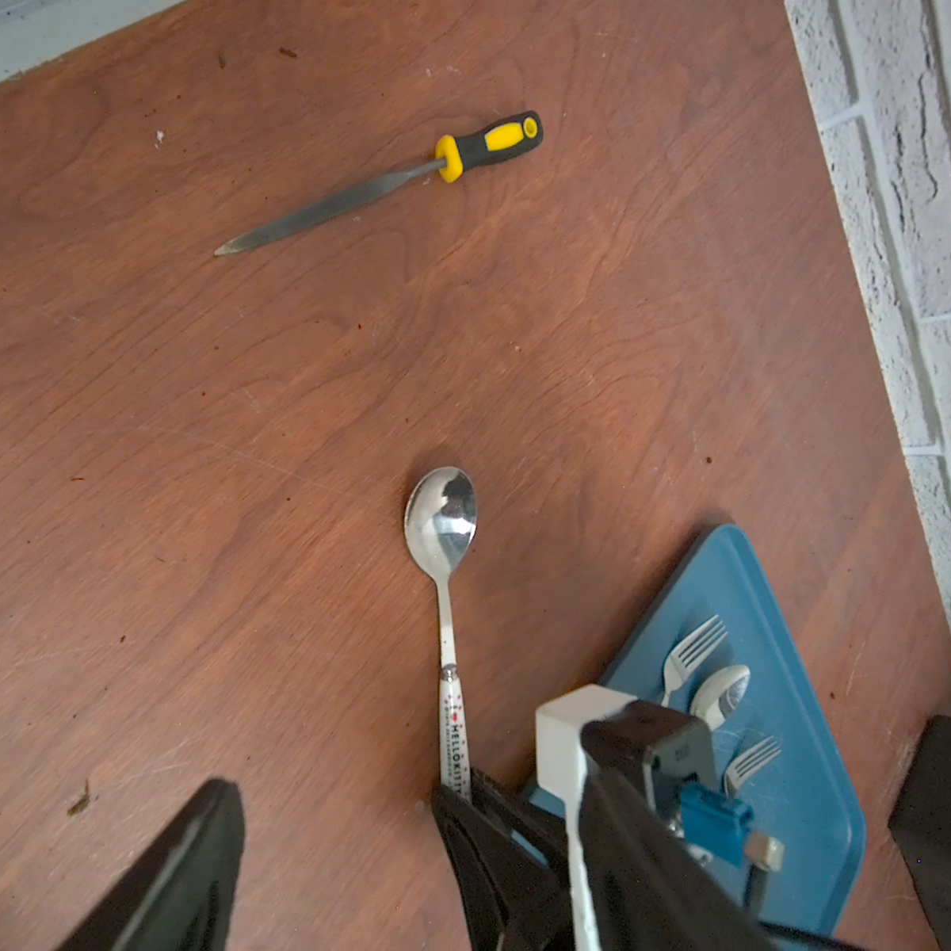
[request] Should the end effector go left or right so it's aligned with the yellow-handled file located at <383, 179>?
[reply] Left.
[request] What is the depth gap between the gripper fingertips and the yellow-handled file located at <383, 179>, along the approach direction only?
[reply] Around 20.9 centimetres.
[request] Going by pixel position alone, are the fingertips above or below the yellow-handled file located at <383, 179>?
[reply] Below.
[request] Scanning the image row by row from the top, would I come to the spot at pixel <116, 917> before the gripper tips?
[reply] No.
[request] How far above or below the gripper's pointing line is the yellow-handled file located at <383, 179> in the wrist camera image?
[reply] 9.5 centimetres up.
